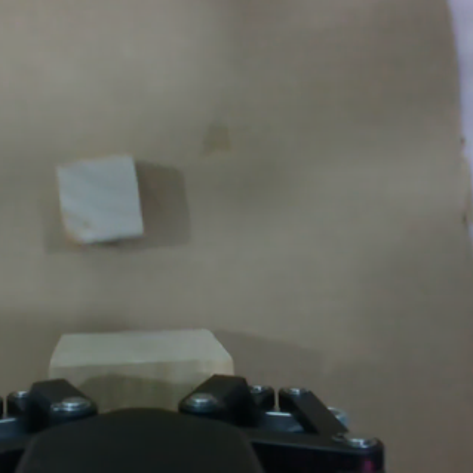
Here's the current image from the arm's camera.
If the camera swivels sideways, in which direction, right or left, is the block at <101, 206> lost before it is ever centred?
right

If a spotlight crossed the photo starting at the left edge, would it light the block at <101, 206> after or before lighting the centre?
before

